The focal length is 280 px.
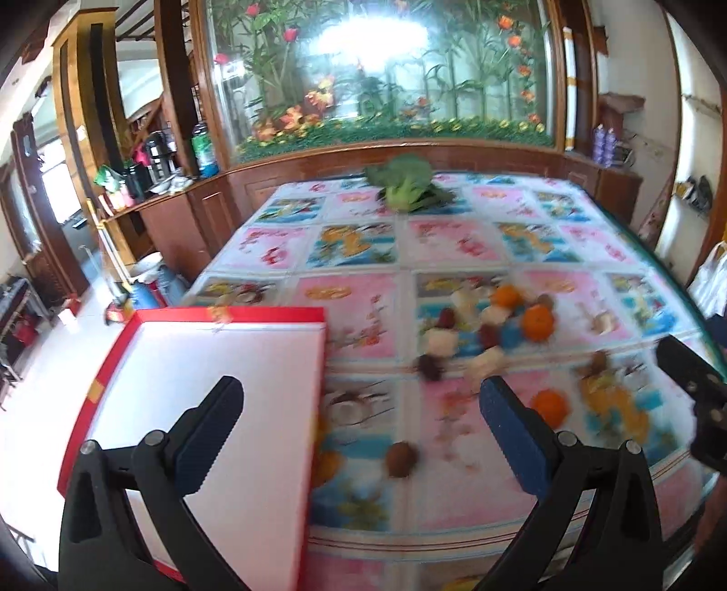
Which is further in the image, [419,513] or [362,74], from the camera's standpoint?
[362,74]

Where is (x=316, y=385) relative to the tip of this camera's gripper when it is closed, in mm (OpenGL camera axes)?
(-34, -31, -75)

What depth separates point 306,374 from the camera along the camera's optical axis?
0.240m

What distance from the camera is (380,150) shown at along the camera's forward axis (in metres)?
1.167

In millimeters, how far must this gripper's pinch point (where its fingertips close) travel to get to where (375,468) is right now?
99

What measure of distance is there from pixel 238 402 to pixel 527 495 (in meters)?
0.197

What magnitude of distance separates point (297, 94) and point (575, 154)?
1.524 meters

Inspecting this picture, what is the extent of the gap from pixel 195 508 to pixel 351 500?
0.123 m

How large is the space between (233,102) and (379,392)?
61.13 inches

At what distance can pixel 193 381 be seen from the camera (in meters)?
0.234

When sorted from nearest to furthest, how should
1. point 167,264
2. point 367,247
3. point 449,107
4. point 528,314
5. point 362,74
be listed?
point 528,314 < point 367,247 < point 362,74 < point 449,107 < point 167,264

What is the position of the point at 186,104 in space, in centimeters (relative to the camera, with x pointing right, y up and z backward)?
(-97.6, 109.3, -105.0)

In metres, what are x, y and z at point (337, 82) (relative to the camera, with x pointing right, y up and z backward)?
(-0.107, 1.031, -1.028)

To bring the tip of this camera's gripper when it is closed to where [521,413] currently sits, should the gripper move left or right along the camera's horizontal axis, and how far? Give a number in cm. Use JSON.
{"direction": "right", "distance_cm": 5.2}

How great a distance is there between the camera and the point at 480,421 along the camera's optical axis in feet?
0.627

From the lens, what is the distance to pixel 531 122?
104.7 centimetres

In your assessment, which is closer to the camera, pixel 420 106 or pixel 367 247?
pixel 367 247

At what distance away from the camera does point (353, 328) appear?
0.941 feet

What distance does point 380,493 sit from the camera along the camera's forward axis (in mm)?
160

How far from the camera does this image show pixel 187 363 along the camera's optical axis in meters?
0.252

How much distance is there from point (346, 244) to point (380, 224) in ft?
0.264

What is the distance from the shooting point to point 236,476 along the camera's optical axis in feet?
0.545

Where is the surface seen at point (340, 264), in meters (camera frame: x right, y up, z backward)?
(-0.028, 0.047, -0.376)

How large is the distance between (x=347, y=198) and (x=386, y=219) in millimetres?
139

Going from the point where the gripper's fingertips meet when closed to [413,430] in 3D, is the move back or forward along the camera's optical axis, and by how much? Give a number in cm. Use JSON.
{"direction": "forward", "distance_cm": 6.5}

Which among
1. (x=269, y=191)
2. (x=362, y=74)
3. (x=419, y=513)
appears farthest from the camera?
(x=269, y=191)

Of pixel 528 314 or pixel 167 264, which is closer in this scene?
pixel 528 314
